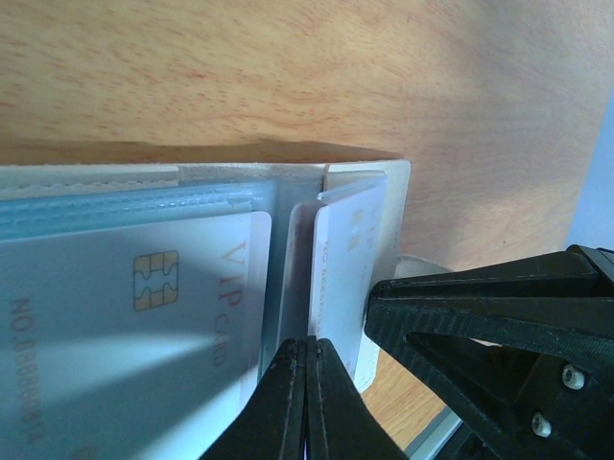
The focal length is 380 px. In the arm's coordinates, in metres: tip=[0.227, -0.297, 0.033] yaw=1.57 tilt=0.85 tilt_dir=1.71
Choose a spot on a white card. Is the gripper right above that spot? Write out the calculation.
White card: pixel (130, 331)
Spot straight below the gripper: (275, 340)
Gap right in the picture ≈ -0.037 m
Gap up in the picture ≈ 0.022 m
Picture right, in the arm's axes = (cos(yaw), sin(yaw)) = (cos(1.57), sin(1.57)) = (0.001, 1.000)
Picture up, in the arm's axes = (-sin(yaw), cos(yaw)) = (-1.000, 0.001)
Move = gap right * picture right + gap up * picture up = -0.037 * (0.001, 1.000) + 0.022 * (-1.000, 0.001) = (-0.022, -0.037) m
Goal = tip + move = (0.227, -0.297) + (-0.022, -0.037) = (0.205, -0.334) m
Length of the move = sqrt((-0.022)^2 + (-0.037)^2) = 0.043 m
Lined up (within 0.02 m)? 0.043 >= 0.02, so no
